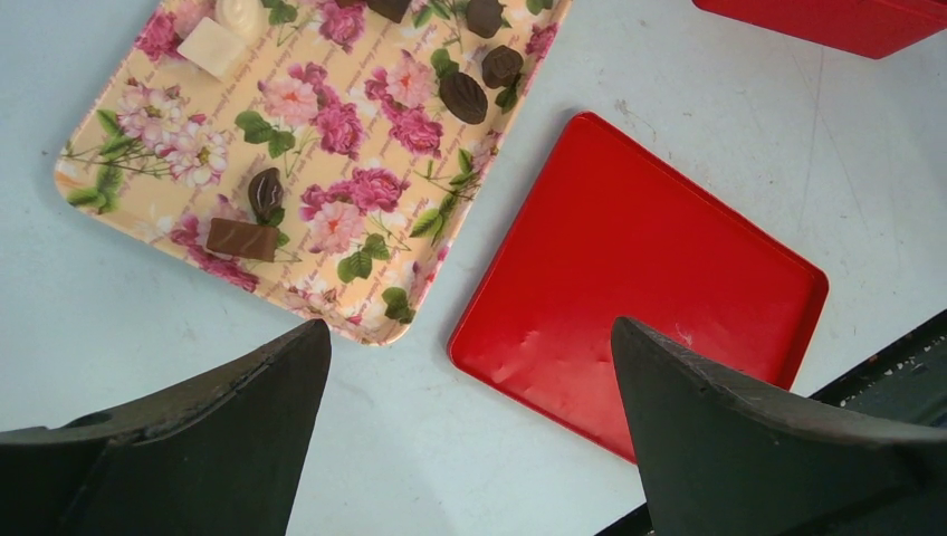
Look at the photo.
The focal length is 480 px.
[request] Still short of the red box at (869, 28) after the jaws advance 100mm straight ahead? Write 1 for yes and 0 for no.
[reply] 1
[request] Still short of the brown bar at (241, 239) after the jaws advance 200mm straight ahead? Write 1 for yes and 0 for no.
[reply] 0
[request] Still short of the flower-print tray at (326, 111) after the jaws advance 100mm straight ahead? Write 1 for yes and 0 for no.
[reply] 1
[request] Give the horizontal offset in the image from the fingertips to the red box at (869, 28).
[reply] Seen from the wrist camera, the red box at (869, 28) is offset from the fingertips by 315mm right.
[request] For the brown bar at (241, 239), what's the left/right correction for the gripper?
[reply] Laterally, the brown bar at (241, 239) lies away from the gripper tips by 134mm left.
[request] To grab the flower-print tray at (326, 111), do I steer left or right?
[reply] With the gripper as reference, the flower-print tray at (326, 111) sits to the left.
